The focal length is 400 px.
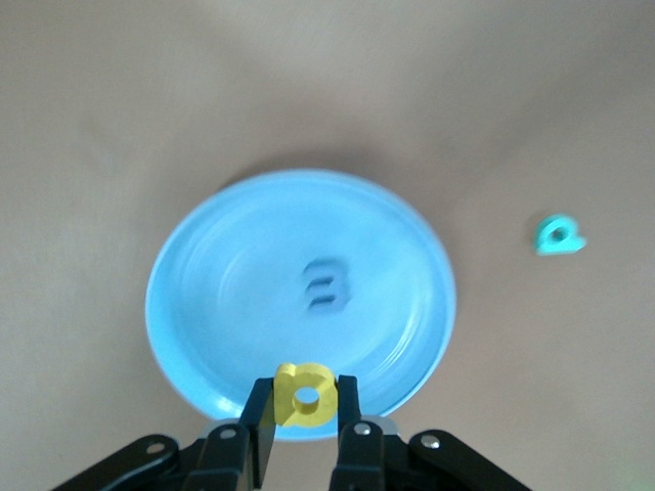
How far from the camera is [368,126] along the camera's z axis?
237mm

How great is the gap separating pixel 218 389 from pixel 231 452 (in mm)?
188

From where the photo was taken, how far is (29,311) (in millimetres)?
264

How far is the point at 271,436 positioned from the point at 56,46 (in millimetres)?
226

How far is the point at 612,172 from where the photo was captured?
0.26 metres

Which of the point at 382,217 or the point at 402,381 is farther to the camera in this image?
the point at 402,381

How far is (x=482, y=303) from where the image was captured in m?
0.29

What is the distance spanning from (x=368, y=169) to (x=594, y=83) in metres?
0.15

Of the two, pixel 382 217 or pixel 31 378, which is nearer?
pixel 382 217

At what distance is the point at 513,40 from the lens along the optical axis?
226 millimetres

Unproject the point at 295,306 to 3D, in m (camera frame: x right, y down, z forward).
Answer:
(-0.024, 0.039, 0.274)

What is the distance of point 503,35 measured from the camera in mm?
225

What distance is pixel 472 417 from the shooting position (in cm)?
33.2

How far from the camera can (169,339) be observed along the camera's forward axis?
0.846 ft

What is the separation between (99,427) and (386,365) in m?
0.23

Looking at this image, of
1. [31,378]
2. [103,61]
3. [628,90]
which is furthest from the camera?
[31,378]

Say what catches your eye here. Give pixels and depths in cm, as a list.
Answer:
- blue plate (204, 275): 25.6 cm

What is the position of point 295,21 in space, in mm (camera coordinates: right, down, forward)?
(-19, -124, 214)
